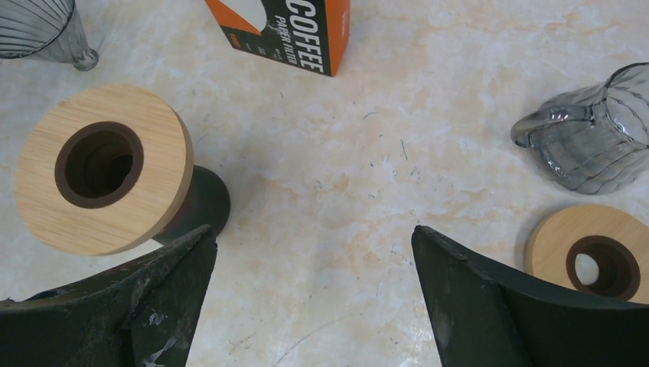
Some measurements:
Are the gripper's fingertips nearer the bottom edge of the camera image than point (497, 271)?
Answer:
No.
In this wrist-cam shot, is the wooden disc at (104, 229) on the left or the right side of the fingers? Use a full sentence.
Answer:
From the hand's current position, the wooden disc at (104, 229) is to the left.
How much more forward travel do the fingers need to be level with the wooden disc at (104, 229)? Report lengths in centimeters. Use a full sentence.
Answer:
The approach depth from the fingertips to the wooden disc at (104, 229) is about 3.3 centimeters.
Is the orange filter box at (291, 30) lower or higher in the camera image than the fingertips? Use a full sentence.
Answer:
In the camera image, the orange filter box at (291, 30) appears higher than the fingertips.
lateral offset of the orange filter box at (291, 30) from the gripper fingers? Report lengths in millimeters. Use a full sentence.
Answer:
The lateral offset of the orange filter box at (291, 30) from the gripper fingertips is 28 millimeters left.
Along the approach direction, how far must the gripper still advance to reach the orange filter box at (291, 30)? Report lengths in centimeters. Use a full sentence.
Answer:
Along the gripper's pointing direction, the orange filter box at (291, 30) lies ahead of the fingertips by 24.4 centimeters.
